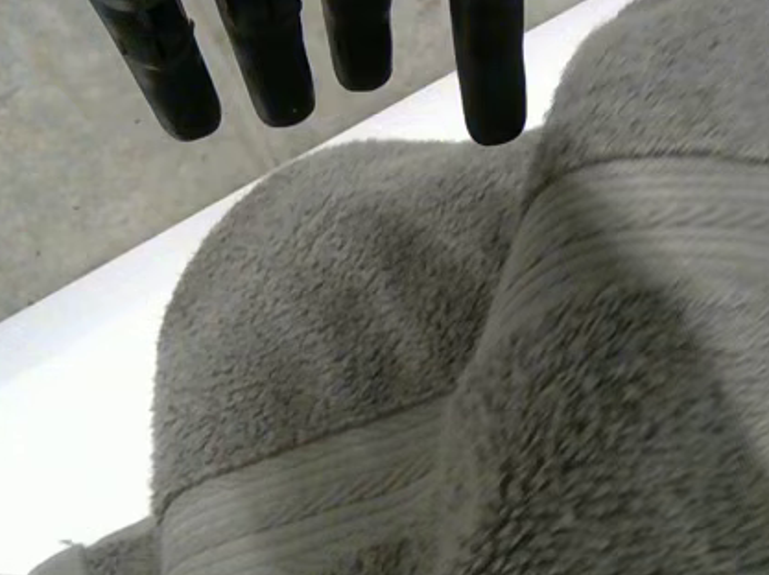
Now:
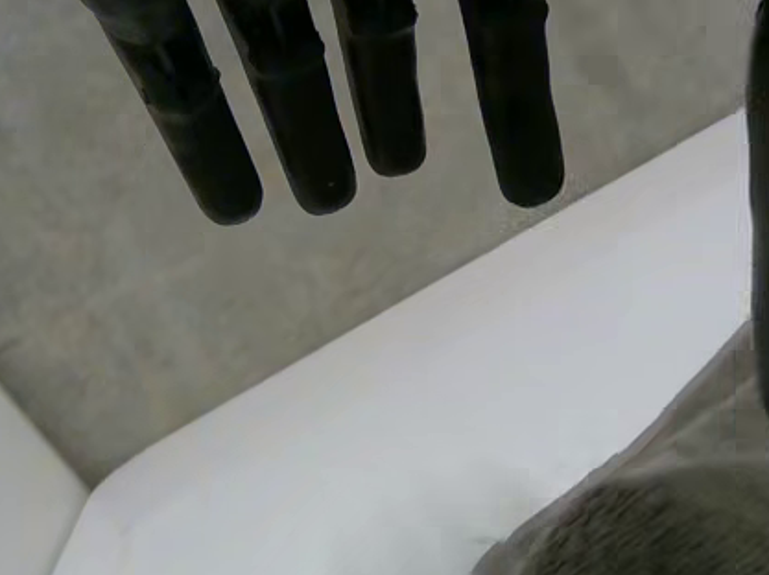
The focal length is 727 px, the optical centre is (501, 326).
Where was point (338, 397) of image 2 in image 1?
out of view
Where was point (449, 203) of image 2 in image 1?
[65, 200]
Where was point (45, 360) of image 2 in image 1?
out of view
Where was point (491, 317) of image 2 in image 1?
[85, 341]
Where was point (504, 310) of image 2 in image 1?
[101, 332]
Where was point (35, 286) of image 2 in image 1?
out of view
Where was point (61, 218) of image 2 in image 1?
out of view
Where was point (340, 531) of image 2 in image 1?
out of view
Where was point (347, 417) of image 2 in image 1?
out of view
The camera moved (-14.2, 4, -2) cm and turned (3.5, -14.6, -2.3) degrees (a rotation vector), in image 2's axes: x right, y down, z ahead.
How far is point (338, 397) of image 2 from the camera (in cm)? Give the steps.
In image 1: out of view, so can't triangulate
Depth by eye ~ 55.4 cm
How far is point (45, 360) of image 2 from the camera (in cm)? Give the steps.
In image 1: out of view, so can't triangulate
Depth by eye ~ 60.4 cm
